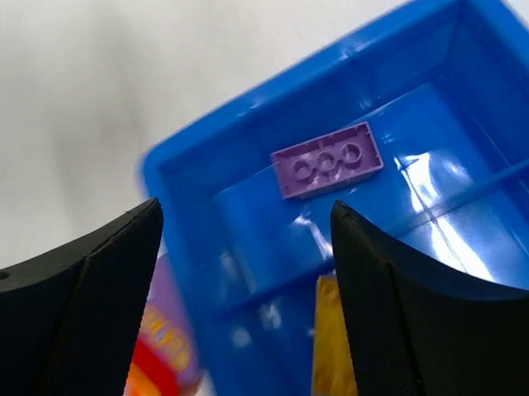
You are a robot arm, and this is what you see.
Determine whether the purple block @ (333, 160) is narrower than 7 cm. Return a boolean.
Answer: true
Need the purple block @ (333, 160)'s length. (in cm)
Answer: 6.4
